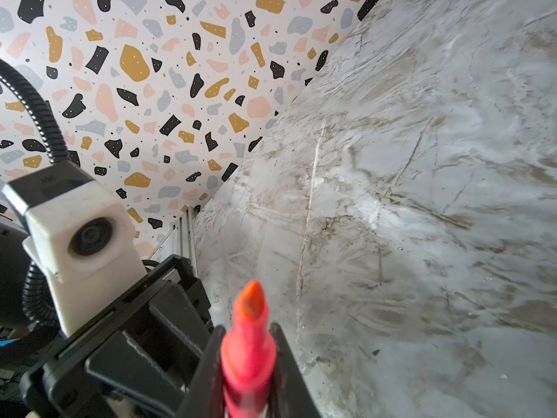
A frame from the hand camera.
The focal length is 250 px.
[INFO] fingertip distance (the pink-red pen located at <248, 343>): 1.5 inches
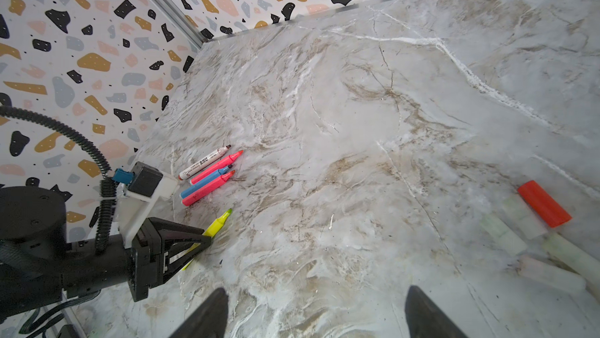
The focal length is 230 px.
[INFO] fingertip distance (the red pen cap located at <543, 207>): 8.7 inches
